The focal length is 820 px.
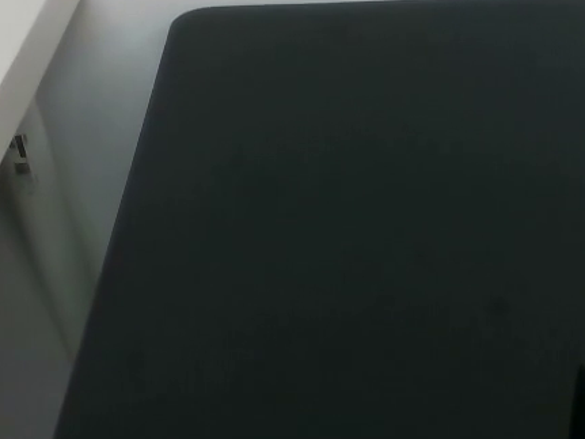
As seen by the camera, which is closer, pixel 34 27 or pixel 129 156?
pixel 34 27

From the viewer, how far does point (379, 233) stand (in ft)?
1.549

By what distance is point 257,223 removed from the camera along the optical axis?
486mm

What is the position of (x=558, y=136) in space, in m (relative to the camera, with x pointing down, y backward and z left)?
(-0.054, -0.536, -0.174)

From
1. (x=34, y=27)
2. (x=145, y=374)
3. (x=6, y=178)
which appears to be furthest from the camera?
(x=6, y=178)

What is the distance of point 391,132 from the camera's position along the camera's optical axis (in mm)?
551

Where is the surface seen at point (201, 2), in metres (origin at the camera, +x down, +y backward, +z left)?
(-0.190, -0.723, 0.079)

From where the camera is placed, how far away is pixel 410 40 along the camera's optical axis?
64.8 cm

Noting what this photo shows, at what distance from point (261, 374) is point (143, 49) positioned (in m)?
0.443

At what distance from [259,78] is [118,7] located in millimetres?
190

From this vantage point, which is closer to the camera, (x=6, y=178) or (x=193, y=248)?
(x=193, y=248)

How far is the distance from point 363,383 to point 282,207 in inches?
5.55

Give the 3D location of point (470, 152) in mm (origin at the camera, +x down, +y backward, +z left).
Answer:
(-43, -527, -114)

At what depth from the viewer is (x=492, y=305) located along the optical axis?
0.424 meters

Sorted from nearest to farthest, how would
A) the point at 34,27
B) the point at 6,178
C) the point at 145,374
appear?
the point at 145,374 < the point at 34,27 < the point at 6,178

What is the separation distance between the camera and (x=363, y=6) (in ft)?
2.295

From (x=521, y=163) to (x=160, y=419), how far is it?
27.4 cm

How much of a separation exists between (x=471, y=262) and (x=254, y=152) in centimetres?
16.8

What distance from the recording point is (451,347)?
1.327ft

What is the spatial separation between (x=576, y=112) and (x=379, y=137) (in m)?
0.136

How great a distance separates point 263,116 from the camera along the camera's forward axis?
57.5 cm

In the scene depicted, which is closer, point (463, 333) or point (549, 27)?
point (463, 333)

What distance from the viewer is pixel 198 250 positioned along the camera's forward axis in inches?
18.52
